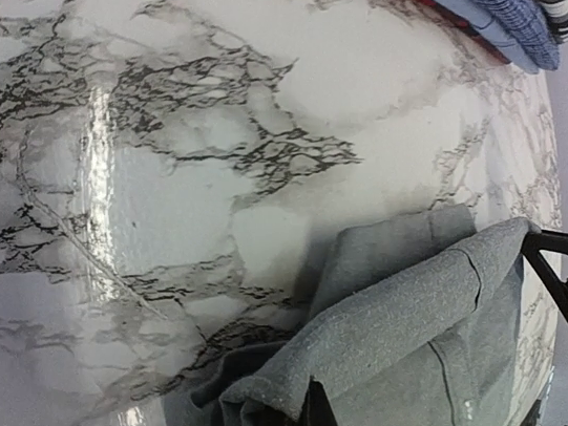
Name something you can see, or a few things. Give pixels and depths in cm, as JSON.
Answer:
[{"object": "grey shirt", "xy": [405, 343], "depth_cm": 12.3}]

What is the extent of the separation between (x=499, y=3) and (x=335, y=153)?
158 mm

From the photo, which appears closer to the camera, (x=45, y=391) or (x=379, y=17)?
(x=45, y=391)

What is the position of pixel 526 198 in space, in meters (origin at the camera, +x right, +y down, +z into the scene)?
(0.283, -0.017, 0.348)

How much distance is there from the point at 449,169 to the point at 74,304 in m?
0.232

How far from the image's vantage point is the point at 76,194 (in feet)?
0.321

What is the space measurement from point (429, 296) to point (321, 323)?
5.1 cm

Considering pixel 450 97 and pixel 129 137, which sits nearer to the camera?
pixel 129 137

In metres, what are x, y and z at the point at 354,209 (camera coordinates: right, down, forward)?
(0.034, -0.002, 0.168)

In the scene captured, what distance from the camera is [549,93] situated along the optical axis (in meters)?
0.530

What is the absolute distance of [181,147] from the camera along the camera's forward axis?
0.390 feet

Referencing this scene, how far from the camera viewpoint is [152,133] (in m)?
0.113

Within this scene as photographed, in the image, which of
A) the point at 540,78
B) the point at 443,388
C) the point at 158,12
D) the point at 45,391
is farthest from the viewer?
the point at 540,78

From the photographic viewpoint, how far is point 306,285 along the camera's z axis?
5.91 inches

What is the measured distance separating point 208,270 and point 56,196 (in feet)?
0.192

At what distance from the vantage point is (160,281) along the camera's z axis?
11.3 centimetres

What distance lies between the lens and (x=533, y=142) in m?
0.386

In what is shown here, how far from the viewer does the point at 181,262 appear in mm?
118
